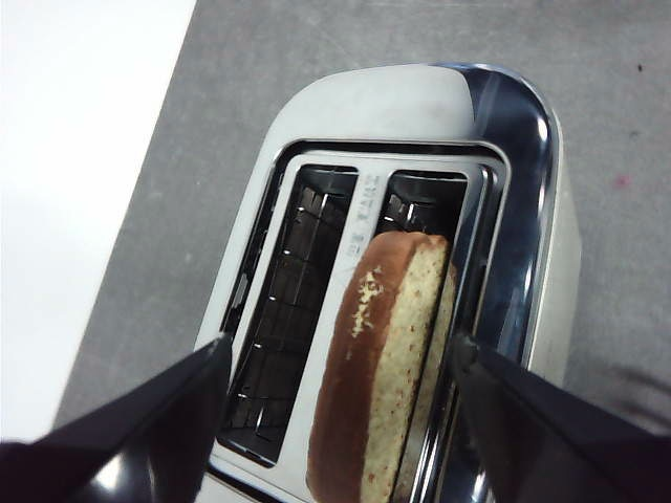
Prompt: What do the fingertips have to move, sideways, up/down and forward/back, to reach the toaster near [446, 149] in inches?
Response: 1.8 right, 1.6 up, 3.9 forward

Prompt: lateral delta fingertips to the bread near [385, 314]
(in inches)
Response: 0.5 right

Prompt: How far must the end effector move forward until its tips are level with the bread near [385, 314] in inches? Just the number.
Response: 0.7

